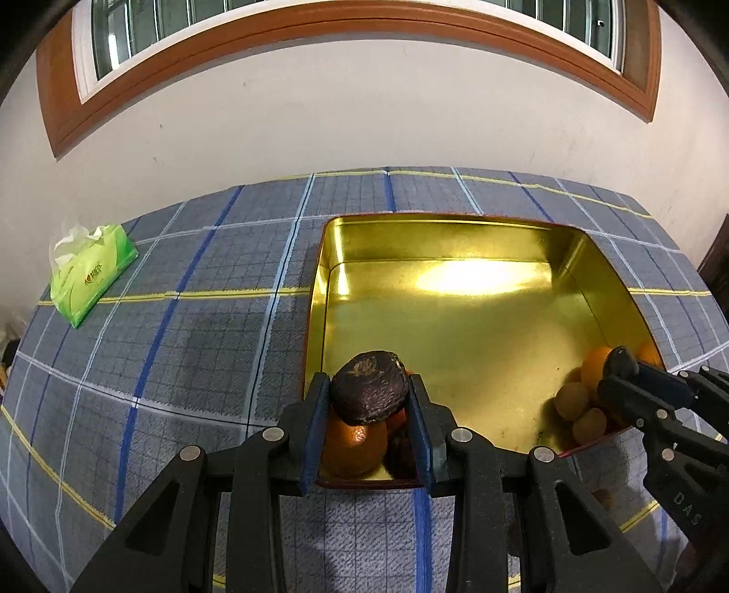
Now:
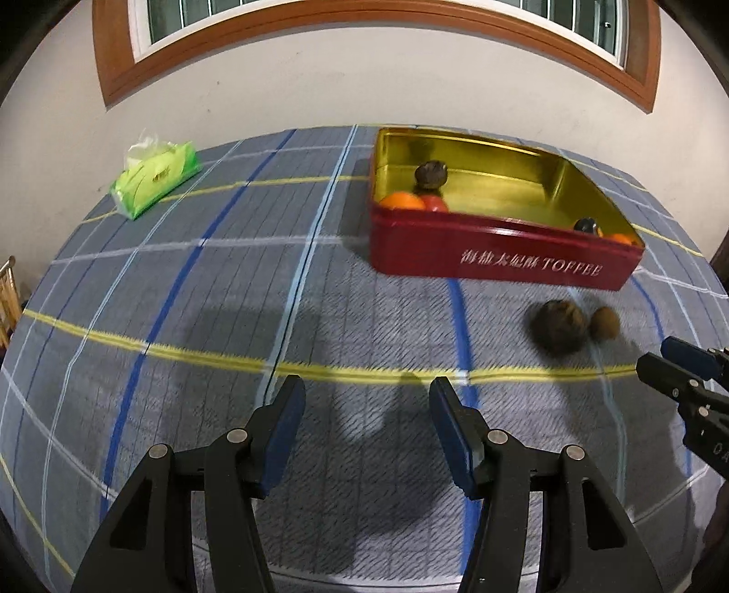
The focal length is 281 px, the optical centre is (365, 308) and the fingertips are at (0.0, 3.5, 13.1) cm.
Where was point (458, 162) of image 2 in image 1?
[438, 248]
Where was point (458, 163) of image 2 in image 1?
[437, 248]
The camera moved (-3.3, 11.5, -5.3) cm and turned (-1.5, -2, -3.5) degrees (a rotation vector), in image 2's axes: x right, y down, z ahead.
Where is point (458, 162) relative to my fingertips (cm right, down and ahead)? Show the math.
Match in image 1: (438, 248)
Lens distortion: too large to triangulate
Depth ≈ 27.6 cm
Right of the camera ≈ 10.6 cm
Down from the camera ≈ -16.6 cm
Offset = (right, down, depth) − fingertips = (10.6, -16.6, 27.6) − (0.0, 3.5, 13.1) = (10.6, -20.1, 14.5) cm
Is that point where the fingertips would close? no
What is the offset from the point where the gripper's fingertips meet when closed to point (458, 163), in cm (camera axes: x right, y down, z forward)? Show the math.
Match in image 1: (437, 248)
Lens distortion: too large to triangulate
Depth ≈ 27.7 cm
Right of the camera ≈ 10.5 cm
Down from the camera ≈ -16.6 cm
Offset = (right, down, depth) − fingertips = (10.5, -16.6, 27.7) − (0.0, 3.5, 13.1) = (10.5, -20.1, 14.6) cm
Is that point where the fingertips would close? no
